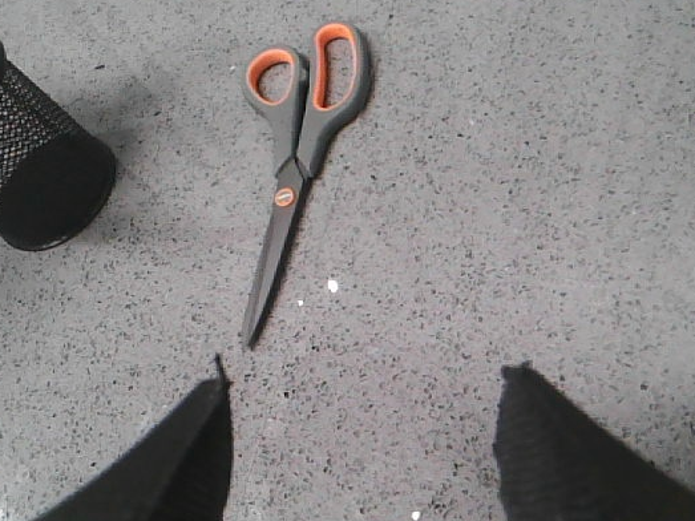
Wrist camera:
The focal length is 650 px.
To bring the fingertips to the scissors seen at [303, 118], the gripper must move 3 cm left, 1 cm up and 26 cm forward.
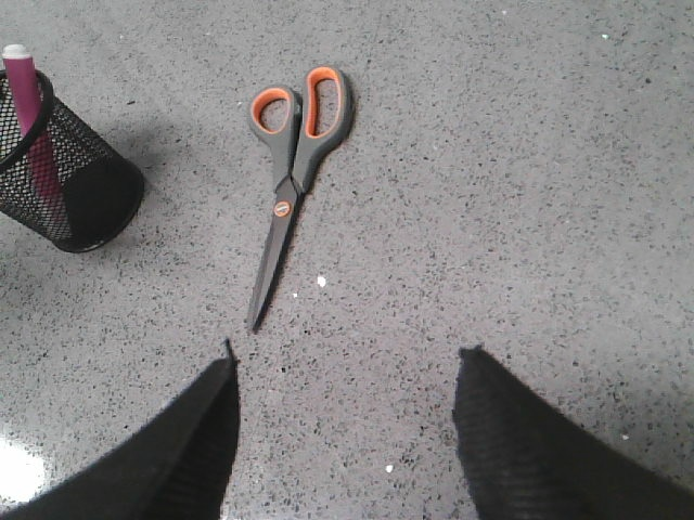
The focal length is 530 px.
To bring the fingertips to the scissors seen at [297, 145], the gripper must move 3 cm left, 1 cm up and 26 cm forward.
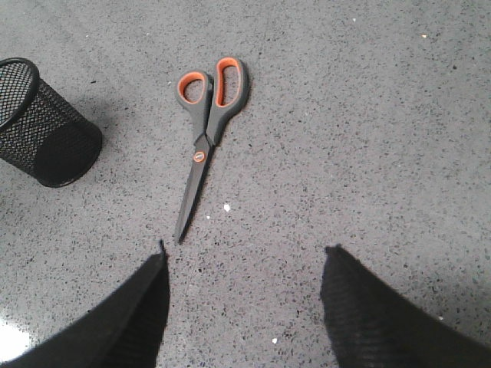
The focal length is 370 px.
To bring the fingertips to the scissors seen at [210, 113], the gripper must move 3 cm left, 0 cm up and 26 cm forward.
